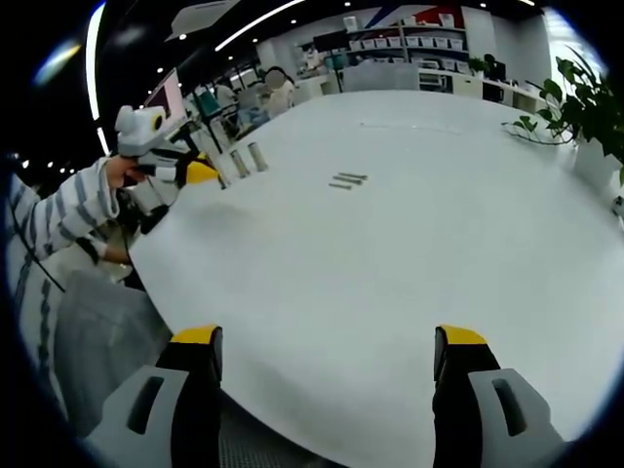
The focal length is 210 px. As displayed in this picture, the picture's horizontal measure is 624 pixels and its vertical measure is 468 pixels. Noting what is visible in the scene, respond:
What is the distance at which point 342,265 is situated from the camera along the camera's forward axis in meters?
0.207

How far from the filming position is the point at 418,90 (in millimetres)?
740

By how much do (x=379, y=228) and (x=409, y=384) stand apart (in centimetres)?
16.4

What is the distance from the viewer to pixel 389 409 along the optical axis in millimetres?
107

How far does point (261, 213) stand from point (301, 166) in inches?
5.28

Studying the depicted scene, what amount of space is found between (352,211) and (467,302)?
0.564 feet

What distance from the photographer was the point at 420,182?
26.3cm

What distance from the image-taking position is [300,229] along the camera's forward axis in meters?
0.258

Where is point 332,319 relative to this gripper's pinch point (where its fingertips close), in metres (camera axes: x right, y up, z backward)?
(0.005, -0.009, -0.046)

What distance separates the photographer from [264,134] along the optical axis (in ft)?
2.113

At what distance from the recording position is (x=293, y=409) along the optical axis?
0.402 ft

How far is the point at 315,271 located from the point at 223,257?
0.138 metres

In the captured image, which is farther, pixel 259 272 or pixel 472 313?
pixel 259 272

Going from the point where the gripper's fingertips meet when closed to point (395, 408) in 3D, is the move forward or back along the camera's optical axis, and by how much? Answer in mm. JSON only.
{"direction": "back", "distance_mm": 19}

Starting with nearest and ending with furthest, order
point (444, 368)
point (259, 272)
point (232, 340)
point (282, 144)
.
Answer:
1. point (444, 368)
2. point (232, 340)
3. point (259, 272)
4. point (282, 144)

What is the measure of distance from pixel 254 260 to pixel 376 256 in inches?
5.63

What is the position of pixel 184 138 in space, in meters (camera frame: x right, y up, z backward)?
(-0.635, 0.460, -0.720)

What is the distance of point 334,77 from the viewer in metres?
2.906

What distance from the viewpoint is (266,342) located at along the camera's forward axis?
0.169 meters

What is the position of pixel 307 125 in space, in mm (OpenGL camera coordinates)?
(-45, 351, -575)

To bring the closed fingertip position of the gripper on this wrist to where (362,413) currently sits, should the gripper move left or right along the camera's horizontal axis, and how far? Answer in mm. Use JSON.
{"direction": "right", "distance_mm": 26}

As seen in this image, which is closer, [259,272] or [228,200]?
[259,272]

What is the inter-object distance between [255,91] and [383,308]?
9.730 feet

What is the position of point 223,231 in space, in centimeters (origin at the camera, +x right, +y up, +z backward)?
(-15.7, 1.1, -30.3)

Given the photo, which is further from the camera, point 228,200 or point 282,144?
point 282,144

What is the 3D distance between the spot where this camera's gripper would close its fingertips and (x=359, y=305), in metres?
0.056

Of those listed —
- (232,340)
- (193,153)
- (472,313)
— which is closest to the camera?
(472,313)
